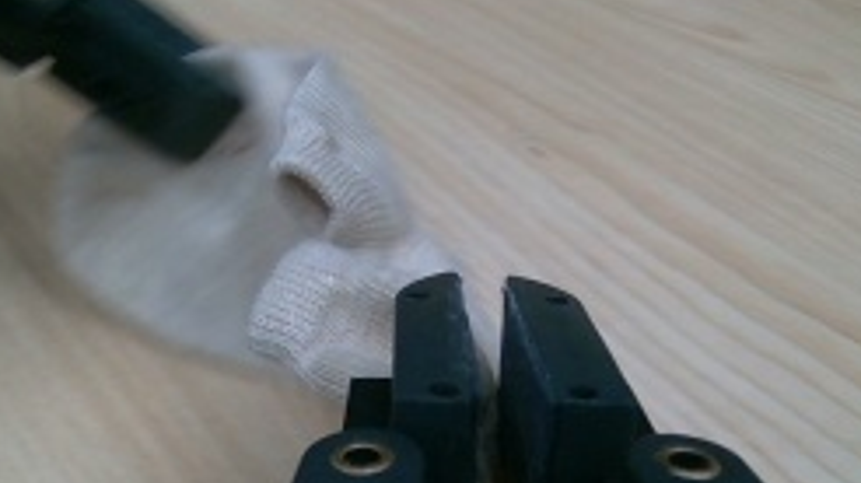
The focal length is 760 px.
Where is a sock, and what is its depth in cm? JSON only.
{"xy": [257, 246], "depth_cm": 17.6}
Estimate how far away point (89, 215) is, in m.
0.185
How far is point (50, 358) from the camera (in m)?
0.189
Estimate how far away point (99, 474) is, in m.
0.167
